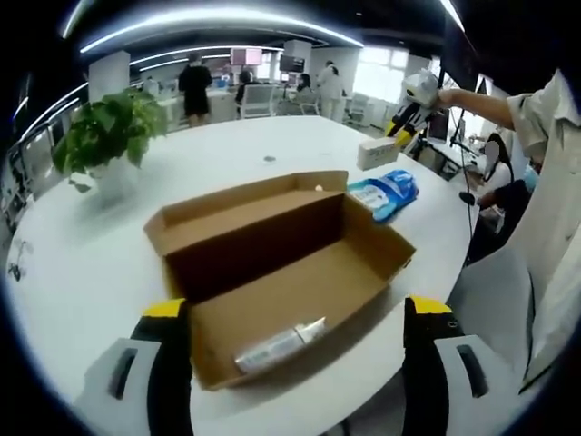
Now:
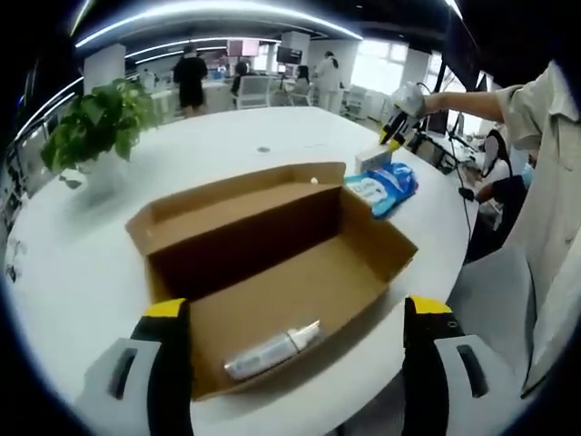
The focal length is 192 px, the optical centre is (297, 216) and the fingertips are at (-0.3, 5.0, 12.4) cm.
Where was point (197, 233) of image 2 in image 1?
[208, 237]
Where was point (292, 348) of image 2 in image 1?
[300, 342]
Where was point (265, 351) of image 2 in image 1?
[274, 346]
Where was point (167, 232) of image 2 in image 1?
[179, 235]
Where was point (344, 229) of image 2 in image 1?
[346, 234]
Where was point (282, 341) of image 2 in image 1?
[290, 336]
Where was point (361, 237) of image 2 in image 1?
[363, 241]
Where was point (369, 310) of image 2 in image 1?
[369, 306]
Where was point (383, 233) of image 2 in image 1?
[384, 238]
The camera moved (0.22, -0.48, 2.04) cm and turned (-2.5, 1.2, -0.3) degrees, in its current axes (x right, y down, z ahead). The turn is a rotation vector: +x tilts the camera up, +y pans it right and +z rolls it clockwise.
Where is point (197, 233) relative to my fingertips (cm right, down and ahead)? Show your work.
Match in image 1: (208, 237)
Lens distortion: small
Corrected for the turn = (208, 237) rotated by (2.5, -1.2, 0.3) degrees = (203, 228)
Shift in x = 203 - 197 = 6 px, too small to triangulate
Depth ≈ 18.7 cm
Right of the camera ≈ -10.9 cm
Down from the camera ≈ 1.9 cm
From the fingertips = (right, down, depth) - fingertips = (-10.9, 1.9, 18.7) - (-0.3, 5.0, 12.4) = (-10.6, -3.1, 6.3) cm
If I closed now, would that point be between the fingertips? no
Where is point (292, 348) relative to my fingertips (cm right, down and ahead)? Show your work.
Match in image 1: (300, 342)
Lens distortion: too large to triangulate
Depth ≈ 16.6 cm
Right of the camera ≈ -0.5 cm
Down from the camera ≈ 13.8 cm
From the fingertips = (right, down, depth) - fingertips = (-0.5, 13.8, 16.6) - (-0.3, 5.0, 12.4) = (-0.2, 8.8, 4.2) cm
If I closed now, would that point be between the fingertips? no
